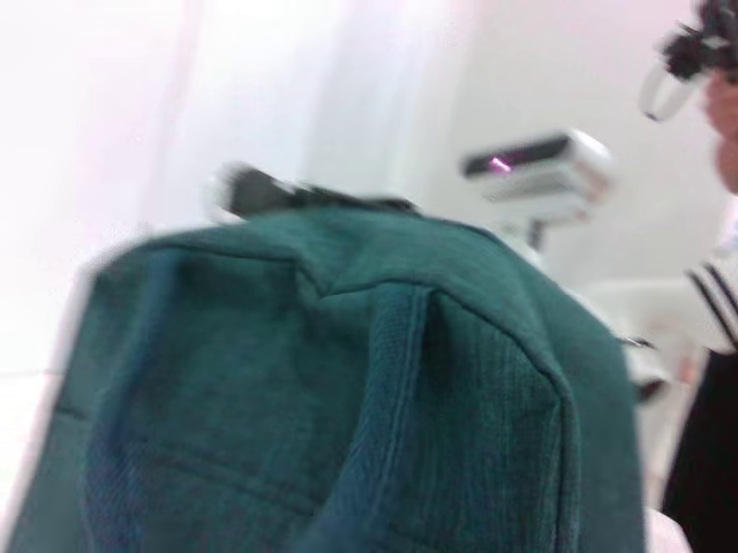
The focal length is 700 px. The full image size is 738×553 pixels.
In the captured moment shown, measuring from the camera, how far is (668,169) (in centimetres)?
154.4

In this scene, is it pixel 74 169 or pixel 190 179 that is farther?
pixel 190 179

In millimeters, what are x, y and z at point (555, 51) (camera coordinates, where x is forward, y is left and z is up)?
(1565, -426, 507)

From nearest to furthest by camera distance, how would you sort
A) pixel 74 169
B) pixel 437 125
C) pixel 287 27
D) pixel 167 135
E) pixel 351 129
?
pixel 74 169 < pixel 167 135 < pixel 287 27 < pixel 351 129 < pixel 437 125

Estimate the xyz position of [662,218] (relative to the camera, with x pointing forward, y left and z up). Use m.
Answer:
(1.547, -0.655, 0.135)

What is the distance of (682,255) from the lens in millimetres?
1540

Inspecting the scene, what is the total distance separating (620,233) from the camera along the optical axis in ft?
5.102

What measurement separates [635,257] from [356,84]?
83.2 cm

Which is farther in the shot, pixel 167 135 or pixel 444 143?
pixel 444 143

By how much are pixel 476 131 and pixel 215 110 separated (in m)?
0.988

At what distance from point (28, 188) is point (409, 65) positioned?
81.5 cm

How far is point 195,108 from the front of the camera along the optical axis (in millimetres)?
689

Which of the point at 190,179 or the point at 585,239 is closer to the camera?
the point at 190,179

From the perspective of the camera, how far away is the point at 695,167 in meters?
1.538

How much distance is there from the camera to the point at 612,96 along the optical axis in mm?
1553

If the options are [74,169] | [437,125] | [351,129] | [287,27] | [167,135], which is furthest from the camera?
[437,125]

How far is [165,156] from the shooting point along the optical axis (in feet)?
2.187

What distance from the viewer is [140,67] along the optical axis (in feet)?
1.972

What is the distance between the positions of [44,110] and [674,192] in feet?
4.502

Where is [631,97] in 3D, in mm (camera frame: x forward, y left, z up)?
(1549, -588, 400)

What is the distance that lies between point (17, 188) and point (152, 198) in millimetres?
159

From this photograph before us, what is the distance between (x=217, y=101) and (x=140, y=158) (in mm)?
123

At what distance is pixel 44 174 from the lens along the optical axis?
1.772 ft
